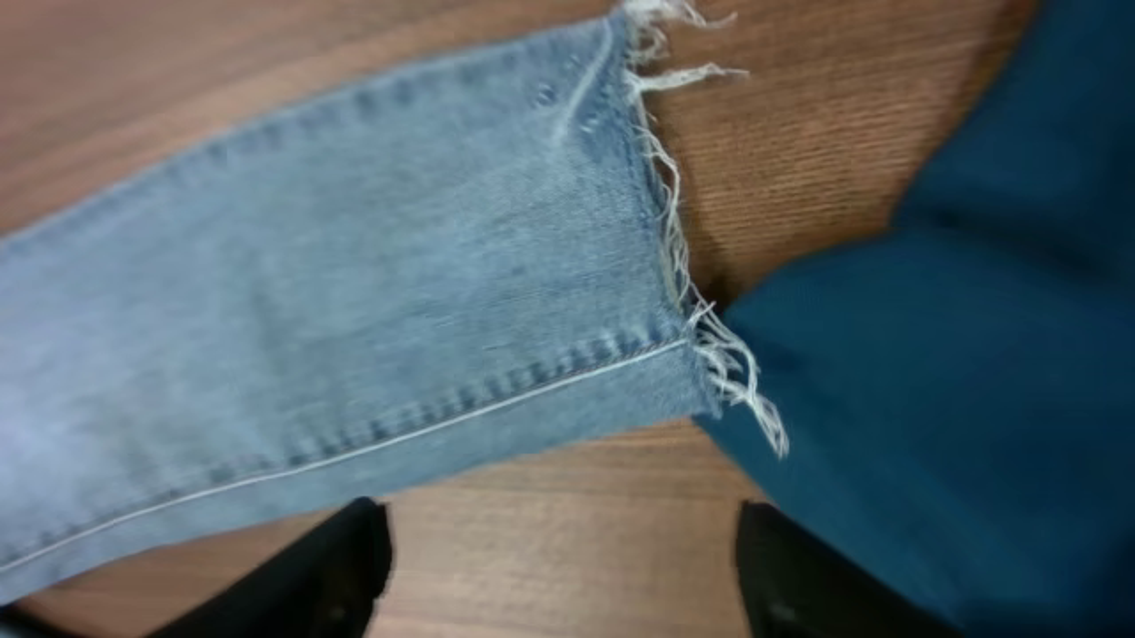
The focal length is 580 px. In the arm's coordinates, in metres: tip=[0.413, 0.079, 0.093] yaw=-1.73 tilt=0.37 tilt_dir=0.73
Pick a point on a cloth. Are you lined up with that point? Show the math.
Cloth: at (940, 335)
Going straight down, the gripper lands at: (652, 365)
Error right in the image ≈ 0.077 m
Error up in the image ≈ 0.018 m
Image right, in the arm's axes = (cos(yaw), sin(yaw)) = (cos(-1.73), sin(-1.73)) = (-0.159, -0.987)
Image up, in the arm's axes = (-sin(yaw), cos(yaw)) = (0.987, -0.159)
Move = error right * image right + error up * image up = 0.077 * (-0.159, -0.987) + 0.018 * (0.987, -0.159) = (0.006, -0.079) m
Target = tip + move = (0.413, 0.079) + (0.006, -0.079) = (0.419, 0.000) m
Length of the move = sqrt(0.006^2 + (-0.079)^2) = 0.079 m
Lined up (within 0.02 m)? 0.079 >= 0.02, so no
